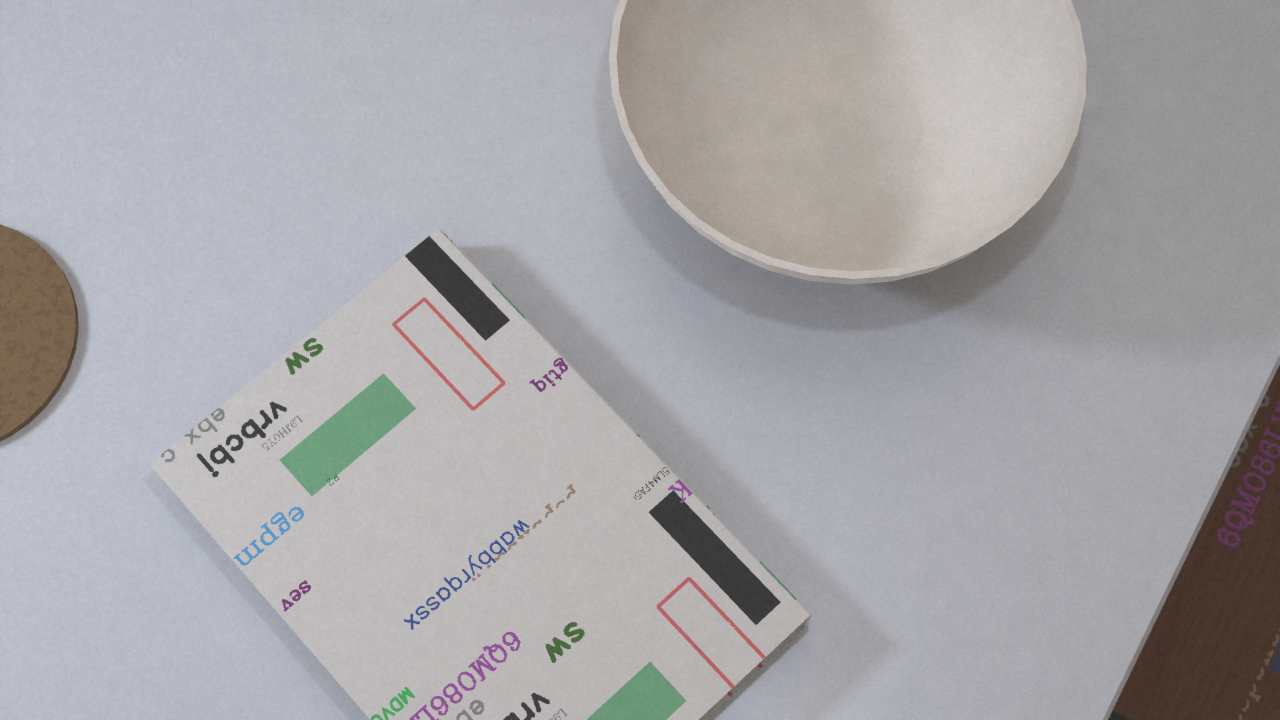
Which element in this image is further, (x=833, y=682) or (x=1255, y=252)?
(x=1255, y=252)

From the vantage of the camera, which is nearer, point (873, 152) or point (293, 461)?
point (293, 461)

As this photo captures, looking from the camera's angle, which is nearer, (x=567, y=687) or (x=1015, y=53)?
(x=567, y=687)

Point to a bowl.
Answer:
(849, 123)

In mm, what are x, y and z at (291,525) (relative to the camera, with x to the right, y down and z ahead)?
(-132, 63, 709)

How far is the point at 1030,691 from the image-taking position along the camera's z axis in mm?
705

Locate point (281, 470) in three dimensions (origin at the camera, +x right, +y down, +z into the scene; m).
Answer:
(-0.138, 0.042, 0.717)

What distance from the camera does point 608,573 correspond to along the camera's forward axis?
2.304 feet

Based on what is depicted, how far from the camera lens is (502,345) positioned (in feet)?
2.407

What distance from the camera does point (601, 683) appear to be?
2.257ft

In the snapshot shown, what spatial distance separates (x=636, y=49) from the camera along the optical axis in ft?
2.458

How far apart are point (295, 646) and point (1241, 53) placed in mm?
465

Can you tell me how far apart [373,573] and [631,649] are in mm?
101

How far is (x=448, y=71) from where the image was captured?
2.614 ft

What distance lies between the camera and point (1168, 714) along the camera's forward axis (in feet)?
4.968

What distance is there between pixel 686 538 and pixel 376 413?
13.0cm

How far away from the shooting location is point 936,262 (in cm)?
69.5
